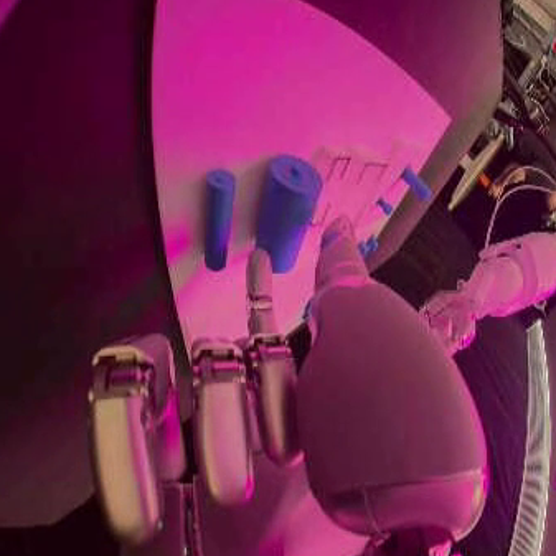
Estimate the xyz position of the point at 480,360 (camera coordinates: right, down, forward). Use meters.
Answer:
(1.498, 0.449, 1.147)

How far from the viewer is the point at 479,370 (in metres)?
1.103

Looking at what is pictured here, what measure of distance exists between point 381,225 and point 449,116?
190 mm

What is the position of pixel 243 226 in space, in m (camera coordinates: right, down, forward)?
(-0.024, -0.028, 0.153)

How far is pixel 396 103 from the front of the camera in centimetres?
16.1

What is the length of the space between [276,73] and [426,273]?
1.609m

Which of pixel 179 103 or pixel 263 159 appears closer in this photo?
pixel 179 103

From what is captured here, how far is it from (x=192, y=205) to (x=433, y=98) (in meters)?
0.267

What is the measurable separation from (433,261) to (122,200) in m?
1.769

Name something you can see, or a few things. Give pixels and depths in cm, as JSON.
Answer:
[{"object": "thin blue peg", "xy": [220, 218], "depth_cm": 11.2}, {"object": "upright blue cylinder", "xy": [286, 210], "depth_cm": 12.6}]

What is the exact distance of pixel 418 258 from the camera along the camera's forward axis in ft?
4.459

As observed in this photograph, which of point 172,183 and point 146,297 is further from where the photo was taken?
point 146,297

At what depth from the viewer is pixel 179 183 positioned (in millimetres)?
101

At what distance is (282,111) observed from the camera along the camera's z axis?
112mm

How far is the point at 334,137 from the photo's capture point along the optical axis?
0.150 metres

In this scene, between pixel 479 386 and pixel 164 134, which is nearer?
pixel 164 134

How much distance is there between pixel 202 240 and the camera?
13.5cm

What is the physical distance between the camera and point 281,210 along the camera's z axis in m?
0.127
